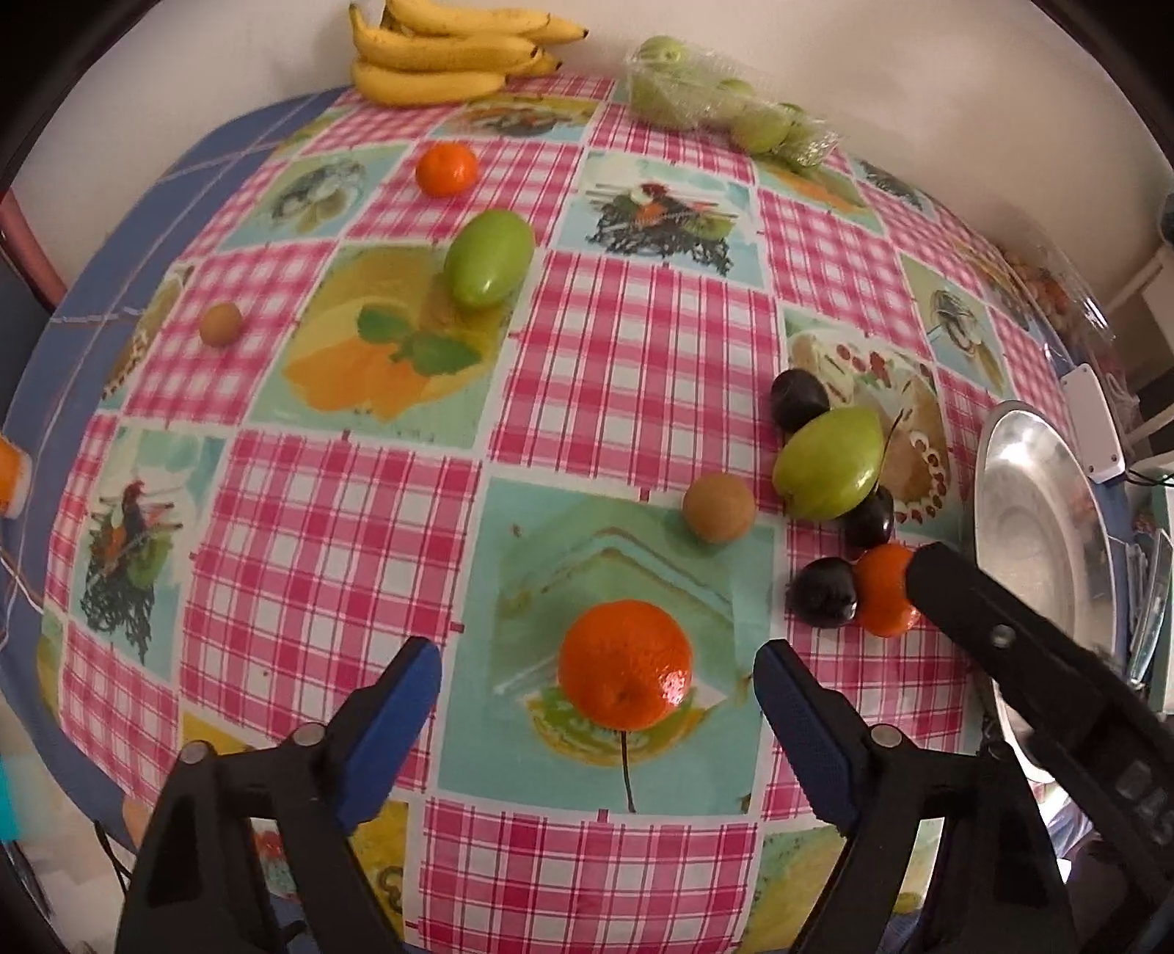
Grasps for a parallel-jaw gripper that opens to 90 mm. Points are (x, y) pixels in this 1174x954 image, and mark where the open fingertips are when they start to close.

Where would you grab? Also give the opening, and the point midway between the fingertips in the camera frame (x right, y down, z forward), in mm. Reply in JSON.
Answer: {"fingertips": [[593, 753], [641, 573]], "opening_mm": 63, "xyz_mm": [8, 48, 142]}

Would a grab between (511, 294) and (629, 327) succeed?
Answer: No

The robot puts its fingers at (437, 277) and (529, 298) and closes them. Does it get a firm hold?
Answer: Yes

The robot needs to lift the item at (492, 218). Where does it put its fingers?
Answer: [[440, 265], [543, 292]]

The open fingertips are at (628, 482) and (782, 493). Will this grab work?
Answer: No

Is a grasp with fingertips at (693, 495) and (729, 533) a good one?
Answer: No

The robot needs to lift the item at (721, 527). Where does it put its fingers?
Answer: [[671, 464], [751, 564]]

